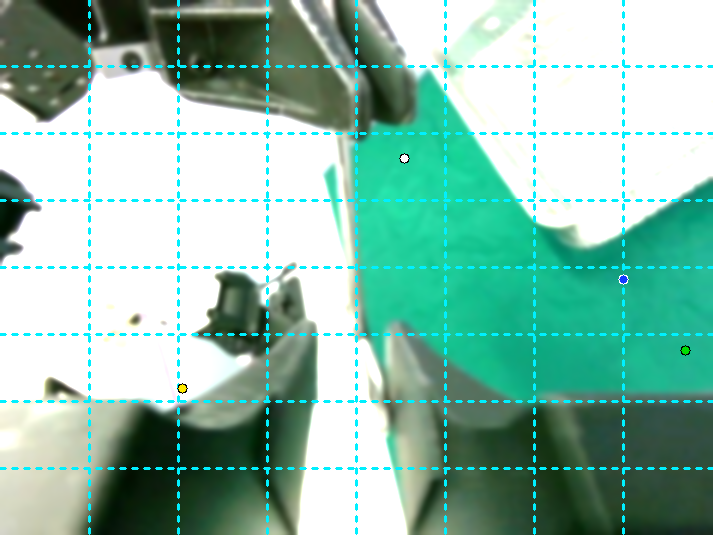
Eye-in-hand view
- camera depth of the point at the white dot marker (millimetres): 599
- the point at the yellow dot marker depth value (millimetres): 766
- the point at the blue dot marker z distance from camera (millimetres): 349
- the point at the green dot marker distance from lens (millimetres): 302
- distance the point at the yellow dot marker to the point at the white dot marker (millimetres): 544
